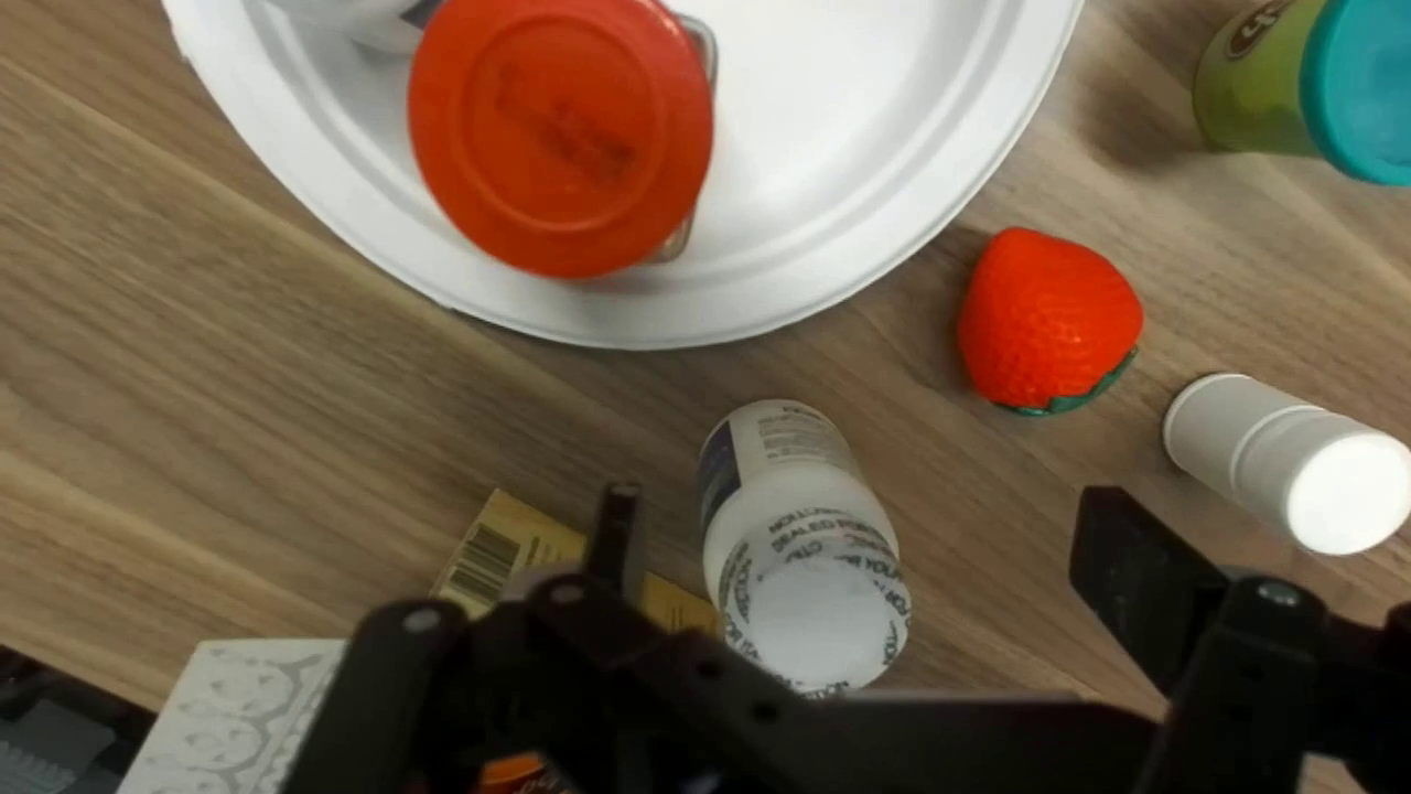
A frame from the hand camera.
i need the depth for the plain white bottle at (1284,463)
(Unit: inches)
approximately 7.8 in

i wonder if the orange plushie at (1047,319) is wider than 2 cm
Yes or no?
yes

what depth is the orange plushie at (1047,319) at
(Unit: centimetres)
approximately 19.5 cm

